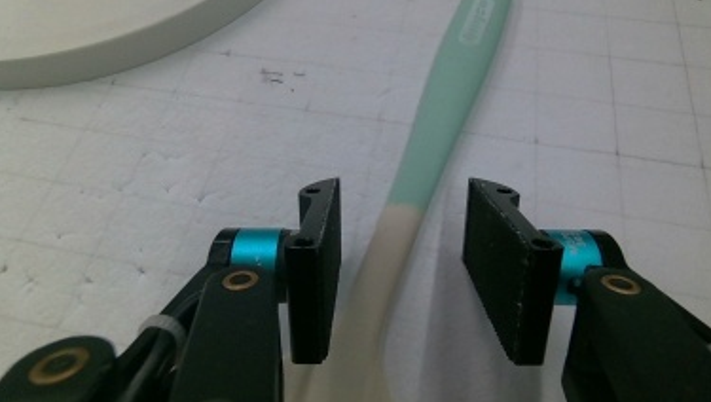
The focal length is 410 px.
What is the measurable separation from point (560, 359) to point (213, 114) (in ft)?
0.396

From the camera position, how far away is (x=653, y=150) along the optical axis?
0.389 ft

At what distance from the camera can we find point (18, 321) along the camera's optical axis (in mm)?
109

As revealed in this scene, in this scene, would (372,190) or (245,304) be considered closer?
(245,304)

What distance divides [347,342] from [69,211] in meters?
0.090

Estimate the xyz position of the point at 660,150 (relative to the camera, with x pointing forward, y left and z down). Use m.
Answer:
(0.118, -0.090, -0.015)

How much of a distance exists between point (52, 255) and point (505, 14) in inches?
6.35

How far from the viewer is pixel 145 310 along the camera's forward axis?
0.108 metres

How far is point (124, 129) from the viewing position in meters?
0.134

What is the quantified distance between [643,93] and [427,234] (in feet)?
0.281

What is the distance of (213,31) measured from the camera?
14.9 centimetres

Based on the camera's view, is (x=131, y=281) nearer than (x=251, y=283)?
No

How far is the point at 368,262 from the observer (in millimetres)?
109

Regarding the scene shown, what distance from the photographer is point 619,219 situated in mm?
110

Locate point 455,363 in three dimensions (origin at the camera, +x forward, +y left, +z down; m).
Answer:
(0.097, -0.024, 0.038)

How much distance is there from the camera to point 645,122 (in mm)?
123

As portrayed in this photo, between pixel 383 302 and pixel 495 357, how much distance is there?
29 mm

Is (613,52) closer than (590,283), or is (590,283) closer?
(590,283)

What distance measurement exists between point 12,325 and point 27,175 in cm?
4.7

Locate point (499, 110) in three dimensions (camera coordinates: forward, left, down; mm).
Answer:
(128, -45, -28)

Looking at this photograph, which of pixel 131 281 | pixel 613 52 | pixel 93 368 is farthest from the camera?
pixel 613 52

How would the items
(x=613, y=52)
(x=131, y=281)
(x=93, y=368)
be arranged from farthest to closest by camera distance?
(x=613, y=52)
(x=131, y=281)
(x=93, y=368)

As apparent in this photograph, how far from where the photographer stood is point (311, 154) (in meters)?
0.125
